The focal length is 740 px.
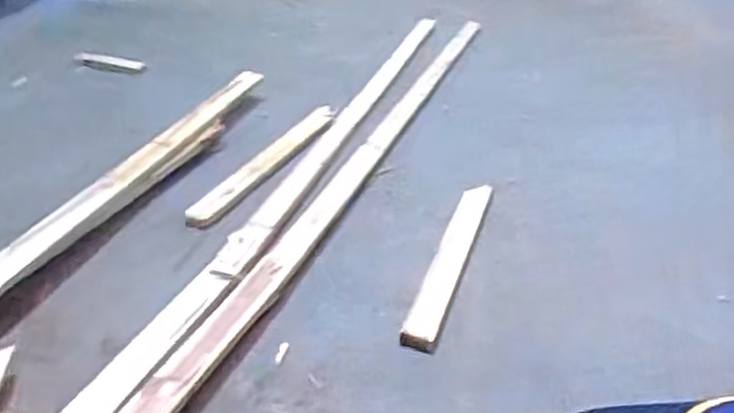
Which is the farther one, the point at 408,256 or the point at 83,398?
the point at 408,256

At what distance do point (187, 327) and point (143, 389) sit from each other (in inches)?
4.90

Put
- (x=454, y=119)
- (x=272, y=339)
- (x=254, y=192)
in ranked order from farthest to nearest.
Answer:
1. (x=454, y=119)
2. (x=254, y=192)
3. (x=272, y=339)

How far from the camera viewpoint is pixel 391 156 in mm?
1335

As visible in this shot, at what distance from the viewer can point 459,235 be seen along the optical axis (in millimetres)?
1073

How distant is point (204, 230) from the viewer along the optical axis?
1.036m

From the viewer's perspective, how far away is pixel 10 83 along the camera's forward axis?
4.593 feet

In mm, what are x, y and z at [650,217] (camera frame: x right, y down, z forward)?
(485, 19, 1297)

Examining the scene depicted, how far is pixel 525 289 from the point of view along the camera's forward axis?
3.344 feet

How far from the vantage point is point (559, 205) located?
4.058ft

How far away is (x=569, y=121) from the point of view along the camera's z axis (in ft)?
5.200

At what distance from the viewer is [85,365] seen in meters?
0.782

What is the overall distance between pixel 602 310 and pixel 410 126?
55.4cm

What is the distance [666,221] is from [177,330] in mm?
880

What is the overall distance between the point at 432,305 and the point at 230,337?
0.250m

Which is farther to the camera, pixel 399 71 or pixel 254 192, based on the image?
pixel 399 71

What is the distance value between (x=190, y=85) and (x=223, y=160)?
0.467 m

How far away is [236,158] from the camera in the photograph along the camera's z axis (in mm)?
1263

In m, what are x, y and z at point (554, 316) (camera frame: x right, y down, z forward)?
(0.246, 0.144, 0.992)

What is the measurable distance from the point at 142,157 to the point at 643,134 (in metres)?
0.922

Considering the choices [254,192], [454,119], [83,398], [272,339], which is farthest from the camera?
[454,119]

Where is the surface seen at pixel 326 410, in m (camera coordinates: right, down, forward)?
(-0.041, 0.206, 0.753)
